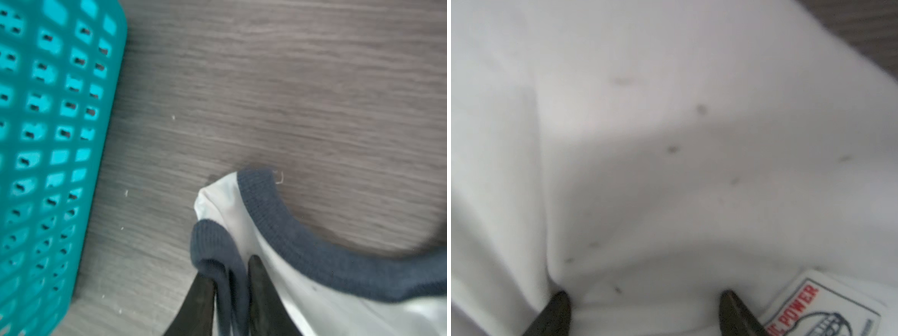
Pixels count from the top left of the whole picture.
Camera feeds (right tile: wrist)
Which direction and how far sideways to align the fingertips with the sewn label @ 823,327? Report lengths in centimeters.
6.0 centimeters right

